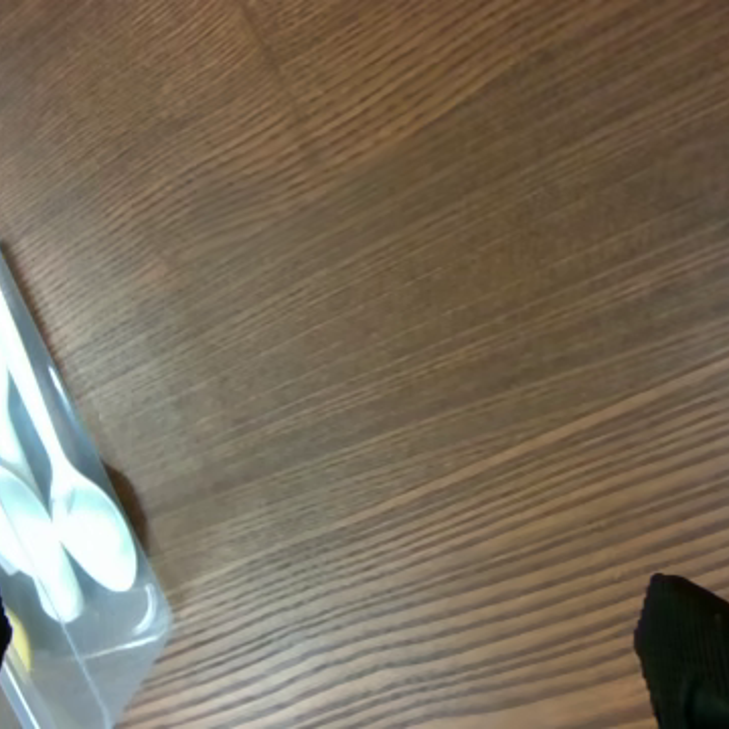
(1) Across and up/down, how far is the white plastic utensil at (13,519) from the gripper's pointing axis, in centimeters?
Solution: 14.8 centimeters to the left, then 12.8 centimeters down
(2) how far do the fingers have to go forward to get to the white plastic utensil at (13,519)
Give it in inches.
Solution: 7.1 inches
